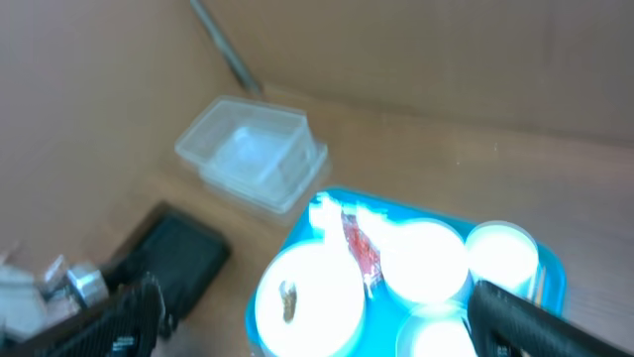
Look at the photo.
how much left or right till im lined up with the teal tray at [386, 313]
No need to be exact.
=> right 106 millimeters
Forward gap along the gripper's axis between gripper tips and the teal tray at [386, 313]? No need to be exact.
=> 279 millimeters
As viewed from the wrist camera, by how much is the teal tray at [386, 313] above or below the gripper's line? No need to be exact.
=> down 312 millimeters
